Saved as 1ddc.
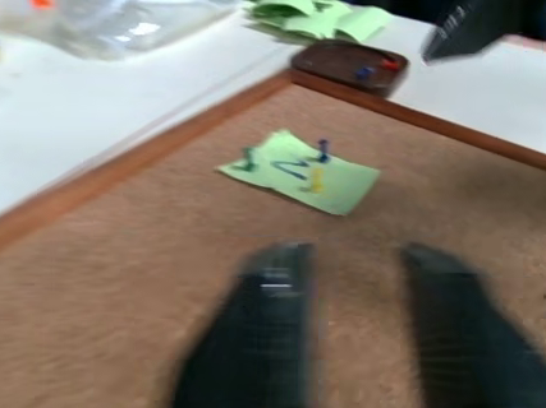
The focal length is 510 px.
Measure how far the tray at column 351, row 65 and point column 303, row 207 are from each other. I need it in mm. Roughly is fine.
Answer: 219 mm
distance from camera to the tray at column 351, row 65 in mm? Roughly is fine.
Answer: 434 mm
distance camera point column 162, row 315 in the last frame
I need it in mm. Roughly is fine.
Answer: 195 mm
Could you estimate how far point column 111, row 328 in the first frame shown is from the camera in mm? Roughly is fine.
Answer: 189 mm
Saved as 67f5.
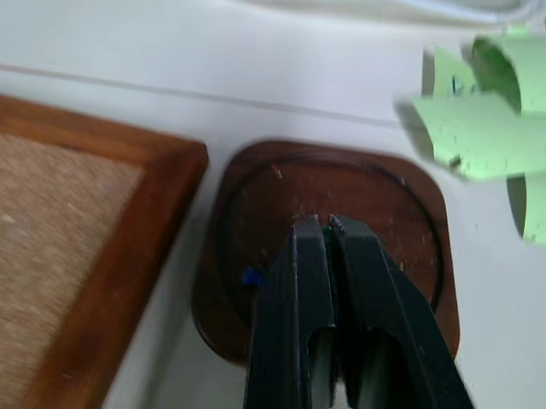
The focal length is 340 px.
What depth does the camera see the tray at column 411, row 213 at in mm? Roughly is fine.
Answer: 138 mm
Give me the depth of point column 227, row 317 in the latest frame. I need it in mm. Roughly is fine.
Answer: 112 mm
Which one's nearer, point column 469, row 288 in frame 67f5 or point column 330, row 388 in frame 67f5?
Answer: point column 330, row 388 in frame 67f5
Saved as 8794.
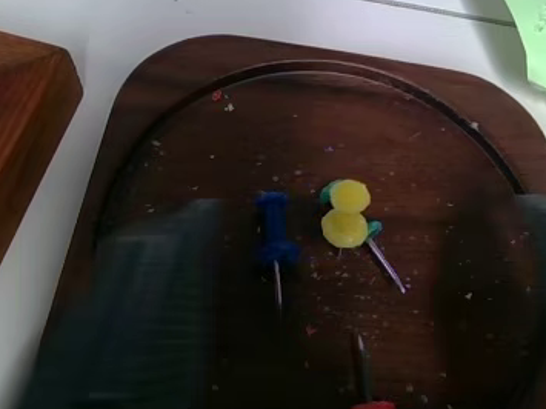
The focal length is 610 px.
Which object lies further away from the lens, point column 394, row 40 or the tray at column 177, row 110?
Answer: point column 394, row 40
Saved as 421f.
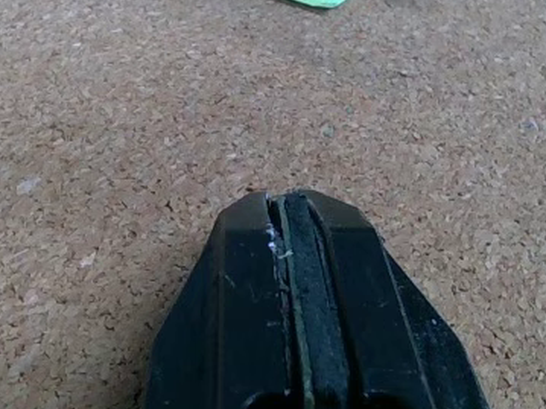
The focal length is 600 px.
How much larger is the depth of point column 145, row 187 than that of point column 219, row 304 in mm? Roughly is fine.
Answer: 55 mm
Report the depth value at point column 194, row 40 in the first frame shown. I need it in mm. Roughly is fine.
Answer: 482 mm
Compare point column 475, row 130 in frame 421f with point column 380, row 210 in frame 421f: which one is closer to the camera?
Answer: point column 380, row 210 in frame 421f
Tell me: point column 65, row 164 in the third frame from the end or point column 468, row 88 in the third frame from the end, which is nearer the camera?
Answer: point column 65, row 164 in the third frame from the end
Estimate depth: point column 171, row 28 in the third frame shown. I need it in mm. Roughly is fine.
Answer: 154 mm
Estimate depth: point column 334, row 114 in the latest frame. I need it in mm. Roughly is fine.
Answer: 144 mm
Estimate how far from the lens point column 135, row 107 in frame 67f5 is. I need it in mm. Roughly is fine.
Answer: 167 mm
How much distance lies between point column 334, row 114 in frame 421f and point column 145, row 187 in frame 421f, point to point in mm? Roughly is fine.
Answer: 50 mm
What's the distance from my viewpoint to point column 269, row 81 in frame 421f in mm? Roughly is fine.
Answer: 151 mm
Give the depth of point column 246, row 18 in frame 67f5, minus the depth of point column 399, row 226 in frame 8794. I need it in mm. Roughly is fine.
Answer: 88 mm
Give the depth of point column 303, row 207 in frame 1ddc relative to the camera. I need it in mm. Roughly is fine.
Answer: 258 mm
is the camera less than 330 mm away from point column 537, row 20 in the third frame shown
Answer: yes
